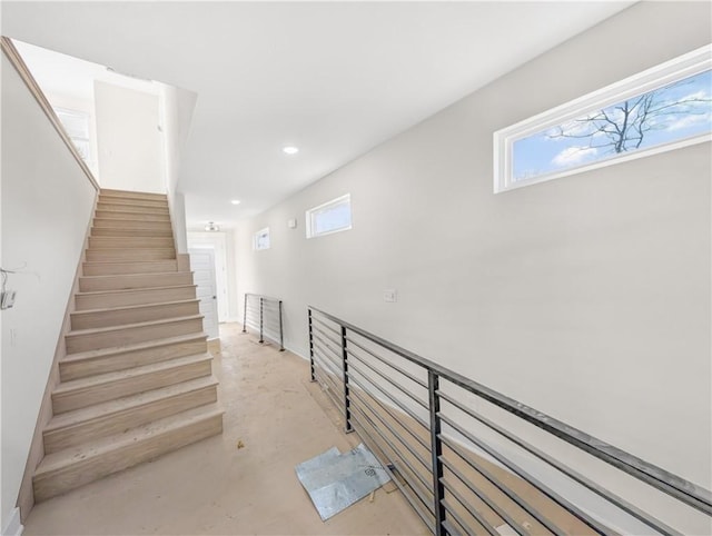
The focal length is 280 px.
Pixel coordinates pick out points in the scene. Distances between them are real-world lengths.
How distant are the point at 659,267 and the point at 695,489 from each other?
3.16ft

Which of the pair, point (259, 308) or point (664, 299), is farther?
point (259, 308)

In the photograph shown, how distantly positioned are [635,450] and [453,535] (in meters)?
0.92

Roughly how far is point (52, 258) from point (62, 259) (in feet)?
0.88

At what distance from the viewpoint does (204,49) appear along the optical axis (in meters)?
1.38

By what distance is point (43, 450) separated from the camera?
5.86ft

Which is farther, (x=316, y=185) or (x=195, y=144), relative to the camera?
(x=316, y=185)

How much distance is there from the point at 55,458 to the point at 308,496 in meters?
1.61

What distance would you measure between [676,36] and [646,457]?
1780 mm

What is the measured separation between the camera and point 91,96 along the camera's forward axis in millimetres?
4859

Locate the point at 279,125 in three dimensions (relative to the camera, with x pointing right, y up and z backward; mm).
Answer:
(-569, 1068, -2111)

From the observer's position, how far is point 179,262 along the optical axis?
134 inches

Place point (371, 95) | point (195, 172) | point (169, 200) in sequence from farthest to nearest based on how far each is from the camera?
point (169, 200) → point (195, 172) → point (371, 95)

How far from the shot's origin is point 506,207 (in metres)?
1.68

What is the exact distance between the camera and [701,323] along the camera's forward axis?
3.67 feet

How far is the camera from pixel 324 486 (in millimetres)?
1714

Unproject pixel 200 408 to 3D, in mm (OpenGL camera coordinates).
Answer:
(-1281, -1161, -2332)

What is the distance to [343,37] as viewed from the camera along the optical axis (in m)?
1.32

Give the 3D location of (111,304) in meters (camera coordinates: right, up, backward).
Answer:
(-2.32, -0.34, -2.68)

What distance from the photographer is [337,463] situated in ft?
6.23

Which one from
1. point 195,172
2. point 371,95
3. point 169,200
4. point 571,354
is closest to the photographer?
point 571,354

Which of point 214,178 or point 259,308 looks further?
point 259,308

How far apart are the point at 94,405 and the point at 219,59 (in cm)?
249
